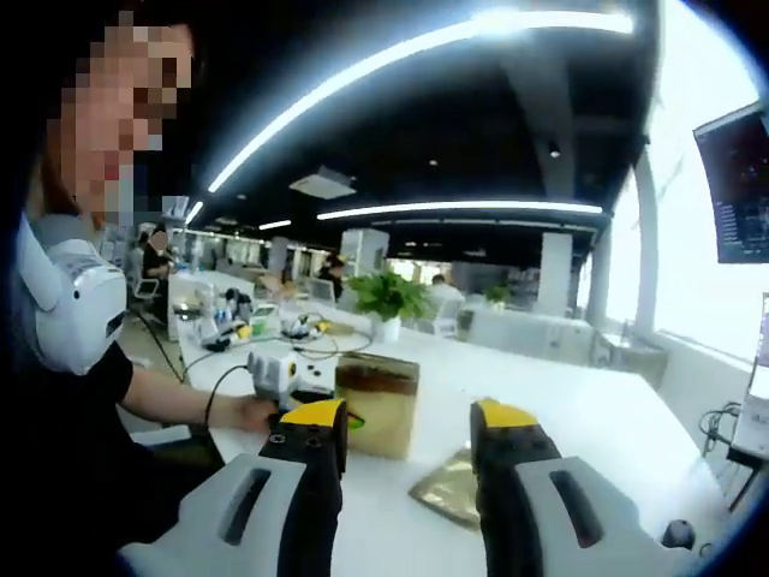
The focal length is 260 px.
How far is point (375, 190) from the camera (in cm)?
457.4
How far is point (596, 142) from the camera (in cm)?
202.0
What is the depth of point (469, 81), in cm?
174.0
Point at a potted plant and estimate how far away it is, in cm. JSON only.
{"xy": [388, 297], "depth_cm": 108.8}
